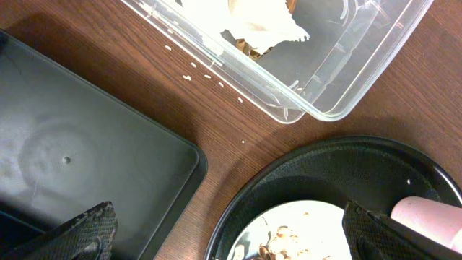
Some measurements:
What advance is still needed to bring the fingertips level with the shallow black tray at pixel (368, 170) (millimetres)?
173 mm
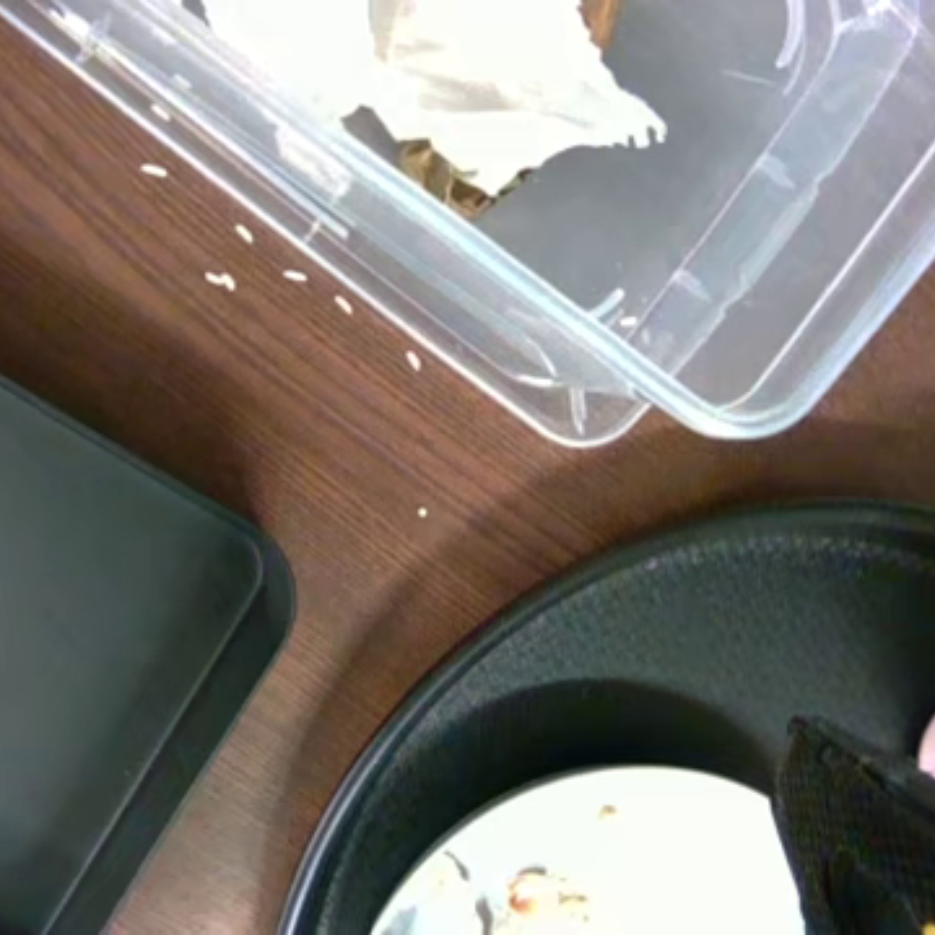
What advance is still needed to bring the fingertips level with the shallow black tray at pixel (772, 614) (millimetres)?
168 mm
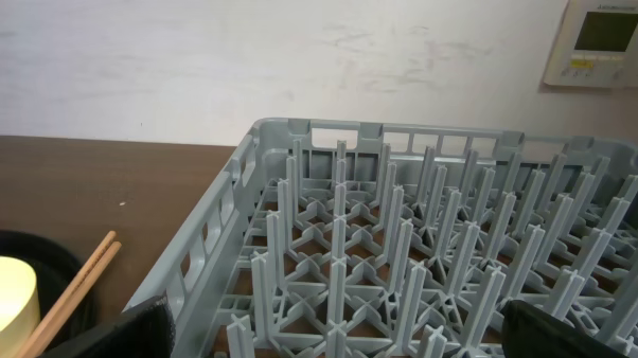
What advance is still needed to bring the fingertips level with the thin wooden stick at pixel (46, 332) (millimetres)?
103 mm
